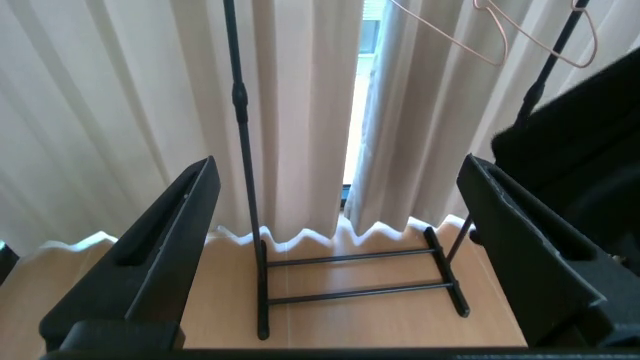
Operator: How far is the spot at pixel (58, 16) from me, looking through this camera?
Robot: 79.3 cm.
Operator: distance camera the spot at pixel (501, 64)
Robot: 94.7 cm.
Operator: What depth would a depth sensor at the camera report for the spot at pixel (220, 212)?
Robot: 135.9 cm.
Operator: Can you tell how much farther the camera is from the spot at pixel (30, 254) than from the spot at pixel (374, 141)?
Robot: 24.0 cm.
Operator: Between the spot at pixel (374, 141) and the spot at pixel (58, 16), how far is it?
Robot: 91.0 cm.
Operator: the camera and the spot at pixel (157, 132) less than 150 cm apart?
Robot: Yes.
Operator: Estimate the true distance between the spot at pixel (501, 64) and the spot at pixel (30, 254).
Robot: 186.1 cm.
Operator: What's the camera's distance to the spot at pixel (85, 130)?
Robot: 102.6 cm.
